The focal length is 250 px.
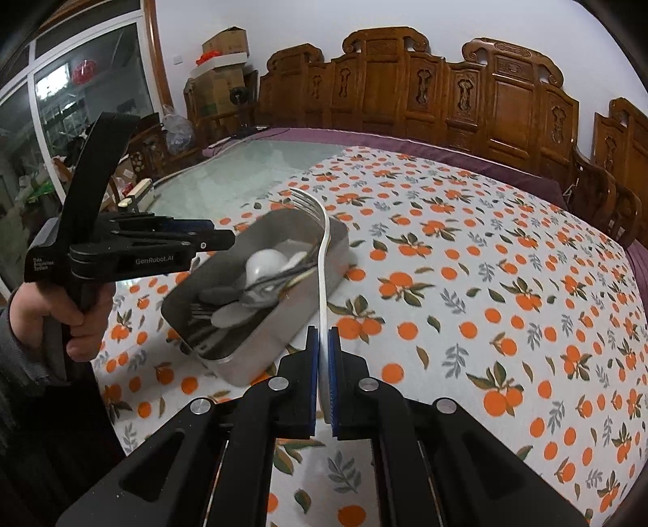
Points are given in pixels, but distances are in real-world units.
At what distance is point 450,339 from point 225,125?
1941 millimetres

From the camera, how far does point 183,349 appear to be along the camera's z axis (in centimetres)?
24.2

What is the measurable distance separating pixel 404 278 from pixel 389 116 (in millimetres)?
1208

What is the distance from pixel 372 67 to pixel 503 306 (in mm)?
1412

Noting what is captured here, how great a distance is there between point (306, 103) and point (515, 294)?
1665mm

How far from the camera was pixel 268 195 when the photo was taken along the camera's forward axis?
0.48 meters

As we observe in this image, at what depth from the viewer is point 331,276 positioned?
26.6 centimetres

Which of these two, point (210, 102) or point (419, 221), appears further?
point (210, 102)

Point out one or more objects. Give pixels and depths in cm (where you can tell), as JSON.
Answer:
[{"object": "orange-print tablecloth", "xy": [486, 284], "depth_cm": 26.0}, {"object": "white plastic fork", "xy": [323, 260]}]

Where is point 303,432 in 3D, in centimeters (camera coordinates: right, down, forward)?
(-0.6, 4.8, 6.5)

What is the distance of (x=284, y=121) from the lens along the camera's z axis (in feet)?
5.09

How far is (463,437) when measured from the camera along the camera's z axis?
0.168 feet

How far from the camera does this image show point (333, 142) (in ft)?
3.63

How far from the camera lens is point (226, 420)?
66mm

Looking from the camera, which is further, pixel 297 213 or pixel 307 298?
pixel 297 213

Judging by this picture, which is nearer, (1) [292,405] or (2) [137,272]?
(1) [292,405]

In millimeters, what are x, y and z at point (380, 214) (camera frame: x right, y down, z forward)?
(92, -95, 385)

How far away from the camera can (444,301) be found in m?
0.25
